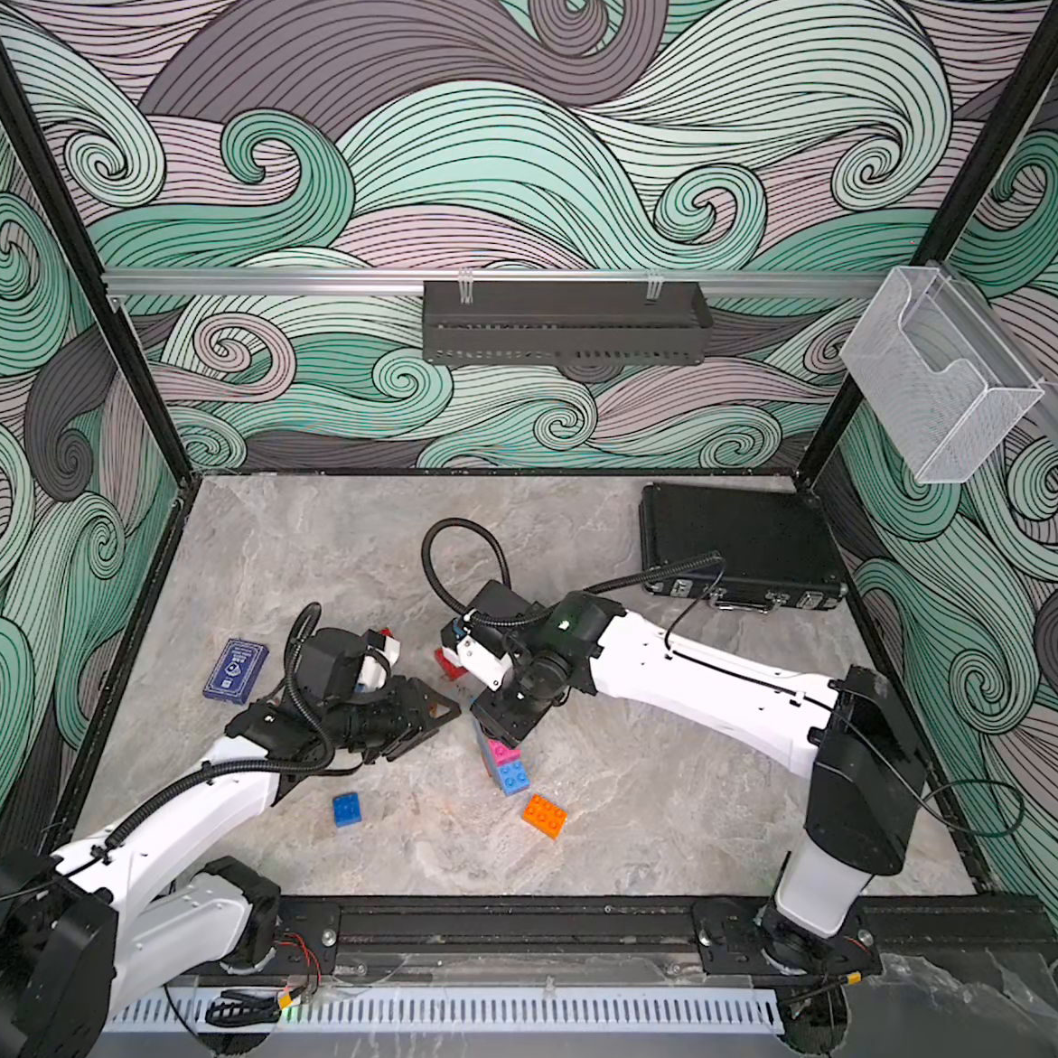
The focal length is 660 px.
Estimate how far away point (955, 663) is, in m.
0.918
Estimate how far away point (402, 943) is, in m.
0.761
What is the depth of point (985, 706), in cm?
86.4
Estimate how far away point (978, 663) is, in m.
0.878
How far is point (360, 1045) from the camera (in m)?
0.689
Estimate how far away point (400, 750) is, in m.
0.750
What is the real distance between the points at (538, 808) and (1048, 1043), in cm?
57.3
